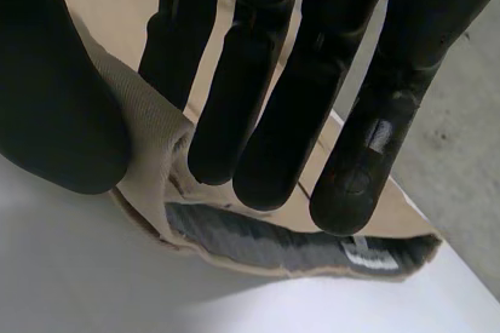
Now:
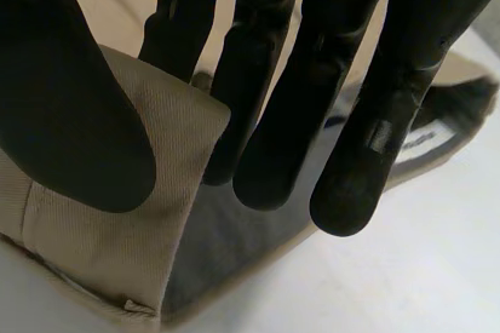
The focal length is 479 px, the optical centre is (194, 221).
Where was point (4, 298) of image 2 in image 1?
out of view
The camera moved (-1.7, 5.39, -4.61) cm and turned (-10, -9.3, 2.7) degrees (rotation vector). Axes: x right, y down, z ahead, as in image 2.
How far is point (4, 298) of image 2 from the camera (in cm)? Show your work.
Match in image 1: out of view, so can't triangulate
Estimated depth ≈ 13.6 cm
